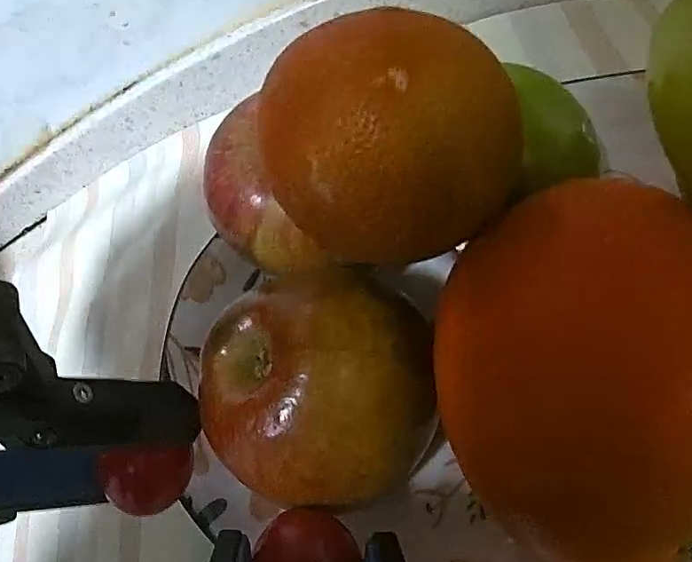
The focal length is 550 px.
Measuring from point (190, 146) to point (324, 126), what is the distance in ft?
0.790

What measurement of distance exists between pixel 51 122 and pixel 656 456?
366mm

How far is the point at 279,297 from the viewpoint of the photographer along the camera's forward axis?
132 millimetres

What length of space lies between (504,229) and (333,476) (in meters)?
0.066

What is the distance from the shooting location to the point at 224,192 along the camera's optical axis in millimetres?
158

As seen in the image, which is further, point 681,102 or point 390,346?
point 390,346

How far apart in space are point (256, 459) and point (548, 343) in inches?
2.84

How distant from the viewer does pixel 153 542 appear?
187mm

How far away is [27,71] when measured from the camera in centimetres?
27.7

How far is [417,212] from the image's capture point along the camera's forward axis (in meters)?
0.100

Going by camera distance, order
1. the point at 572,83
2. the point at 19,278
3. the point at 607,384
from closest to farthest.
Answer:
the point at 607,384, the point at 572,83, the point at 19,278

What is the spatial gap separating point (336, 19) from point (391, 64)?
23mm

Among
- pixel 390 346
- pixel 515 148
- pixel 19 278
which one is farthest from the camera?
pixel 19 278

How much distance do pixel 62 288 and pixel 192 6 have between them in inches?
7.14

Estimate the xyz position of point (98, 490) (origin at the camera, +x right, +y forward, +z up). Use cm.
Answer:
(-7.2, 13.8, -5.8)

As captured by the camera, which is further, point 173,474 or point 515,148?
point 173,474

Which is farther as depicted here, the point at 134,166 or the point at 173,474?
the point at 134,166

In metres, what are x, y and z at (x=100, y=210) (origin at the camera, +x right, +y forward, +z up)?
(-0.153, 0.323, 0.050)

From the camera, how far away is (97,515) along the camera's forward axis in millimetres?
206

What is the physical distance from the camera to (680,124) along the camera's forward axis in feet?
0.274

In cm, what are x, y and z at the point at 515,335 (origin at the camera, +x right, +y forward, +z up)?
(2.9, 9.2, -0.8)

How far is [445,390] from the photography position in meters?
0.107

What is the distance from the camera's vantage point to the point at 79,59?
0.917 feet
